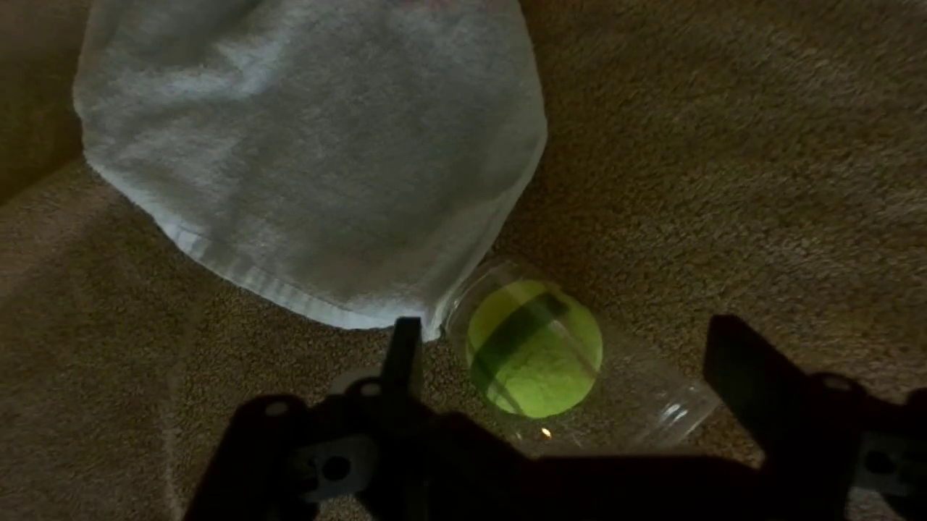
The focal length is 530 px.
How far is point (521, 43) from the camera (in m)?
0.294
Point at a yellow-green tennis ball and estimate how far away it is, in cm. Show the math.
Position in the image: (532, 330)
Endpoints: (473, 313), (591, 388)
Size in the image = √((591 - 473)² + (388 - 313)²) = 140 px
True size ≈ 6.3 cm
Depth = focal length × true size / size in the image = 530 × 6.3 / 140 = 23.9 cm
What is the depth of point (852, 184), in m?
0.253
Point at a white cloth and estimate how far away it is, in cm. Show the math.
Position in the image: (316, 129)
Endpoints: (95, 169), (534, 169)
Size in the image = 534 - 95 = 439 px
True size ≈ 25.8 cm
Depth = focal length × true size / size in the image = 530 × 25.8 / 439 = 31.1 cm
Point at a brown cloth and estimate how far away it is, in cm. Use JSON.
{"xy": [726, 197], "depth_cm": 26.8}
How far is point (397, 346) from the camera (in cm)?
13.7
